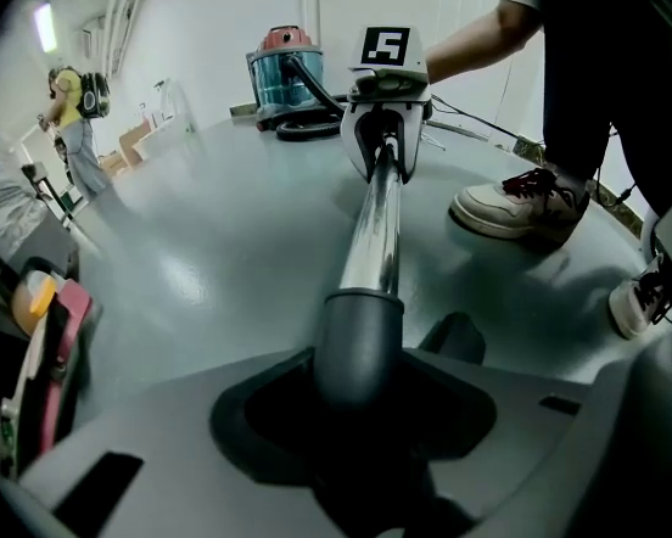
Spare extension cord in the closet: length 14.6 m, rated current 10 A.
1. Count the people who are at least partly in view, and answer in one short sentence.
Two people are at least partly in view.
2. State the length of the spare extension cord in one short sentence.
The spare extension cord is 14.6 m long.
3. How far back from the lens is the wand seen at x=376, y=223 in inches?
Approx. 5 inches
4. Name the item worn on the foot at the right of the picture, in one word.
Sneaker
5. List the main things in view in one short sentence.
There are two people, a vacuum cleaner with a hose, a chrome tube, white sneakers, a backpack and a cardboard box on a shiny floor.
